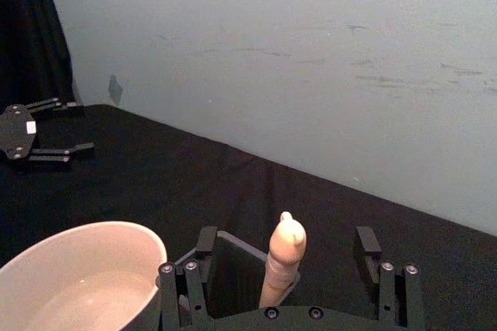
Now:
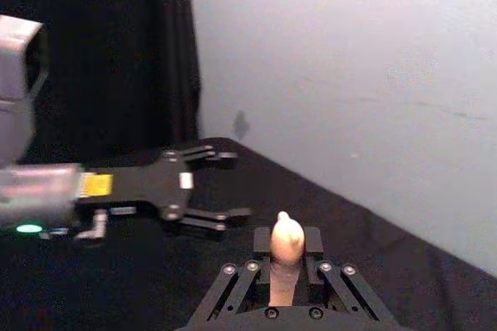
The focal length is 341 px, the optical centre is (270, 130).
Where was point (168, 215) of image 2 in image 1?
[14, 156]
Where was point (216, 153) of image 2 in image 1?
[62, 104]
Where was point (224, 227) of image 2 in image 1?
[71, 159]
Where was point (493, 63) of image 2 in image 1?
[287, 10]
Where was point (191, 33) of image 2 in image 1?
out of view
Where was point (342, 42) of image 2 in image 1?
[183, 0]
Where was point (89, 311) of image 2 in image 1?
out of view
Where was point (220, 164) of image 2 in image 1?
[67, 114]
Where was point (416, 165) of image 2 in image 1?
[252, 100]
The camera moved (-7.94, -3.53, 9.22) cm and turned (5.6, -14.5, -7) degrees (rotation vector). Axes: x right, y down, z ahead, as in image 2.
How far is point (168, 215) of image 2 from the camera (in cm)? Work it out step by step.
In image 1: (14, 156)
Lens distortion: small
Corrected for the turn = (14, 156) rotated by (-5.6, 14.5, 7) degrees = (125, 161)
Disparity in y = 161 − 215 = -54 px
Pixels from centre = 161 − 130 = 31 px
Depth = (focal length × move down − pixels from centre × move ahead) / disparity = (341 × (-3.53) − 31 × 9.22) / (-54) = (-1203.73 − 285.82) / (-54) = -1489.55 / (-54) = 27.6 cm
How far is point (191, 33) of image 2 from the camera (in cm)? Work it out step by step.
In image 1: out of view, so can't triangulate
Depth by eye ≈ 89.0 cm
